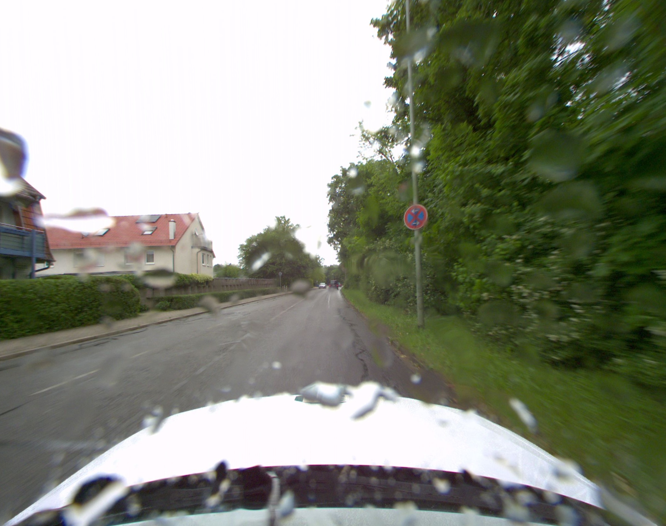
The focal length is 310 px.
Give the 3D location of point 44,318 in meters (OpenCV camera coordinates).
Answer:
(-9.92, 1.88, 9.83)

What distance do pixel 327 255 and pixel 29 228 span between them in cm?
3409

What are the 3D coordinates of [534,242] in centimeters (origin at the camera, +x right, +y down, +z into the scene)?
(306, -30, 492)

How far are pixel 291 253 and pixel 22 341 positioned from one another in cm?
4479

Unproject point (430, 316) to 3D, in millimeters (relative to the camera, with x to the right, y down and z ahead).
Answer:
(2672, 1478, 8620)

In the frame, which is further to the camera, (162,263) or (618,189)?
(162,263)

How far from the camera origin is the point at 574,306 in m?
3.94

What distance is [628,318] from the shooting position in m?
3.21

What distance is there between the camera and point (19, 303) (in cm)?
906

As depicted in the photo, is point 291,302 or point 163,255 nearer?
point 291,302

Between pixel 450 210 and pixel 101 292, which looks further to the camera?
pixel 101 292

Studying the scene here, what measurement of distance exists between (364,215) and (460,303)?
20082mm

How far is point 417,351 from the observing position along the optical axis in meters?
5.79

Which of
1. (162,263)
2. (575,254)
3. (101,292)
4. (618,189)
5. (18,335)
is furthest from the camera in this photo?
(162,263)

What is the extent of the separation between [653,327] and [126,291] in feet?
53.9

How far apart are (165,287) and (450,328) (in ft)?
56.9

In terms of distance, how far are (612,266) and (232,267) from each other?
6915 cm

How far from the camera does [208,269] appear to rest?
35.5 meters

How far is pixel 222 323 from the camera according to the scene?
1085cm

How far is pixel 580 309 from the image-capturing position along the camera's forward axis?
3859 millimetres

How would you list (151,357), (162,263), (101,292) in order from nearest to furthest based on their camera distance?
1. (151,357)
2. (101,292)
3. (162,263)

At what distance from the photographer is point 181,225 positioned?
108 ft

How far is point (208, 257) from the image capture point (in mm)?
35957
